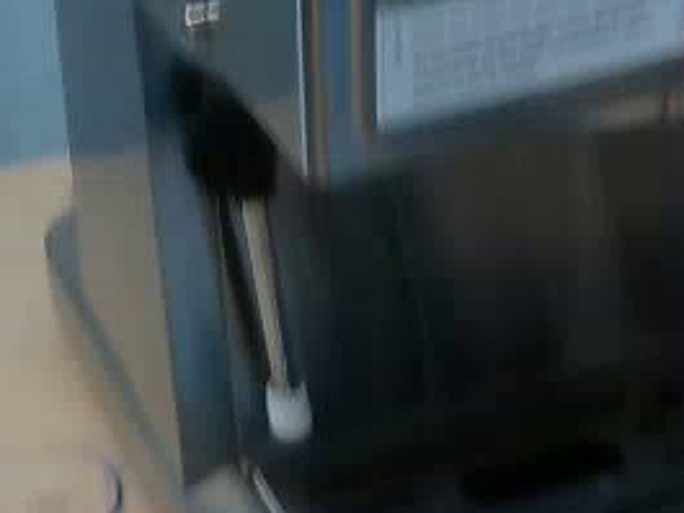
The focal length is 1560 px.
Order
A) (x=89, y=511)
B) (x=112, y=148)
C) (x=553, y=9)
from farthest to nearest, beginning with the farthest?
(x=112, y=148), (x=89, y=511), (x=553, y=9)

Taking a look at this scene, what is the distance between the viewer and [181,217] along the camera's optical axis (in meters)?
0.445

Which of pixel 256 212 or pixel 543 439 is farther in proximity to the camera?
pixel 543 439

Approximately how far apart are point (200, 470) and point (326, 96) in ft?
0.690

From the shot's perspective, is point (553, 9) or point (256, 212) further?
point (256, 212)

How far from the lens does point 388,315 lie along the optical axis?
19.30 inches

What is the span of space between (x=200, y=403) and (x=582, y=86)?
19.2cm

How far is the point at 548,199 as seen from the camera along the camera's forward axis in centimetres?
49.3

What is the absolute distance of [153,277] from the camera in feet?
1.520

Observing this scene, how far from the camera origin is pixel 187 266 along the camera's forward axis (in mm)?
453

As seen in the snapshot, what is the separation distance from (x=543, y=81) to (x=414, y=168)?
0.141 m

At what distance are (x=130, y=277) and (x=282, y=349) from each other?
2.56 inches

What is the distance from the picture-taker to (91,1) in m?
0.462

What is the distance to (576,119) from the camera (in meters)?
0.336

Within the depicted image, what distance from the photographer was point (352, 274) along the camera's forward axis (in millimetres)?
475

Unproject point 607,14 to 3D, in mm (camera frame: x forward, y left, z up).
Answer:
(324, -53, 49)

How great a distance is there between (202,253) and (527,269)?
114 mm

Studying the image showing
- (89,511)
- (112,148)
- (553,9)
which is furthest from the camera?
(112,148)

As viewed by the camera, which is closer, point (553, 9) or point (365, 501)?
point (553, 9)

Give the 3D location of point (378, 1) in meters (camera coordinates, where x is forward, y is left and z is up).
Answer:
(0.301, -0.007, 0.048)

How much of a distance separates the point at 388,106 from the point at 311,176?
0.072ft

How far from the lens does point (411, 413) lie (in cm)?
51.4

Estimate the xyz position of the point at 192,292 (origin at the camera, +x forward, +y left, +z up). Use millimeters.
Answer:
(457, 44, -11)
